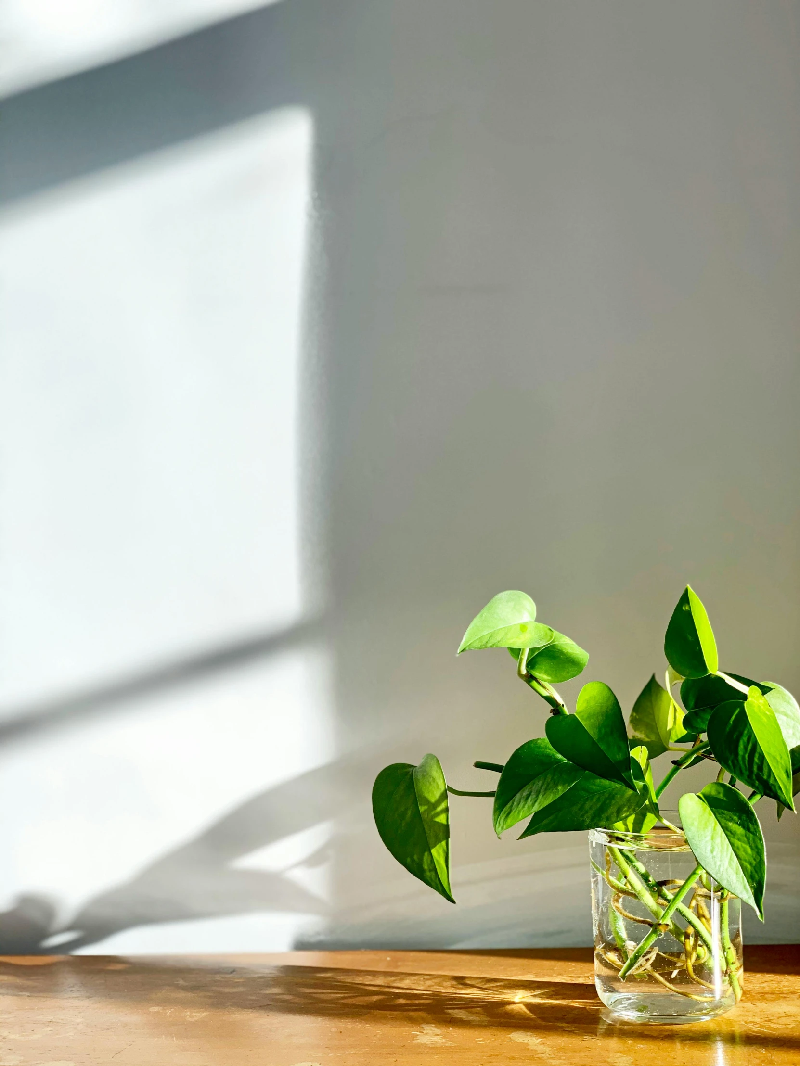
To grasp the green stem seen at [662, 923], the gripper must open about 0.006 m.
The span of the green leaf seen at [416, 820] along its longest direction is 0.076 m.
In reality, the clear glass cup is 0.079 m wide.
